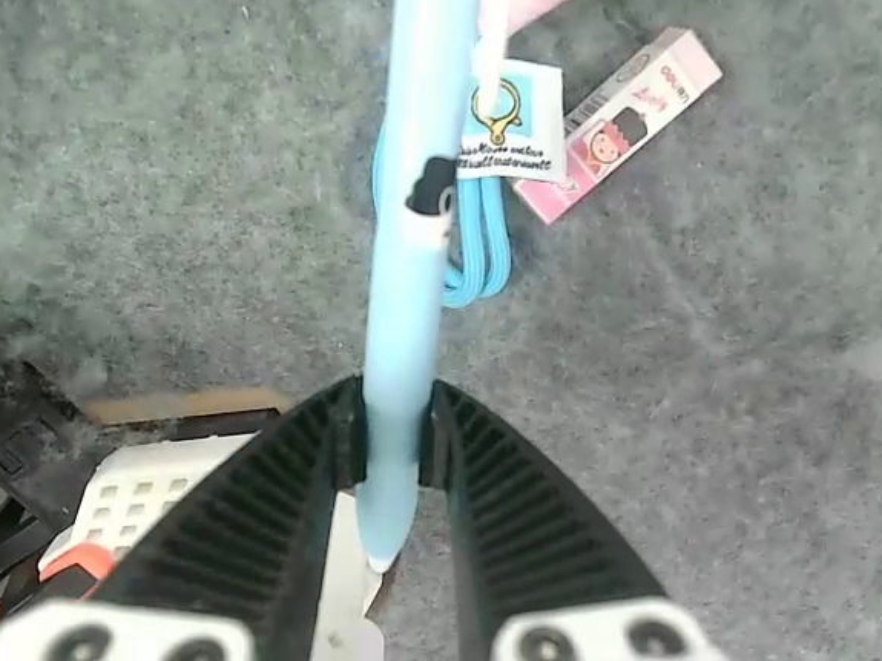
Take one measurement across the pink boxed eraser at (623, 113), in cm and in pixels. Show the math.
Physical size ≈ 5.9 cm
Endpoints: (525, 199), (701, 46)
Apparent size = √((701 - 525)² + (199 - 46)²) = 233 px
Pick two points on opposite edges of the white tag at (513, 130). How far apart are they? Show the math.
Physical size ≈ 3.1 cm
Endpoints: (511, 176), (517, 60)
Apparent size = √((517 - 511)² + (176 - 60)²) = 116 px
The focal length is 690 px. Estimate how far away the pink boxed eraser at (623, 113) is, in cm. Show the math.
Depth = focal length × physical size / apparent size = 690 × 5.9 / 233 = 17.5 cm
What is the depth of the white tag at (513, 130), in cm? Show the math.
Depth = focal length × physical size / apparent size = 690 × 3.1 / 116 = 18.4 cm
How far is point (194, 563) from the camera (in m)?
0.083
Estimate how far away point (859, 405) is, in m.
0.232
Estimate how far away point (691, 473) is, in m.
0.239
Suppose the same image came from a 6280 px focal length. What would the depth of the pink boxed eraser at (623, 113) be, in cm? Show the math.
Depth = focal length × physical size / apparent size = 6280 × 5.9 / 233 = 159.0 cm
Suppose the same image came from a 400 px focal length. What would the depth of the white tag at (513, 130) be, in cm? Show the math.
Depth = focal length × physical size / apparent size = 400 × 3.1 / 116 = 10.7 cm
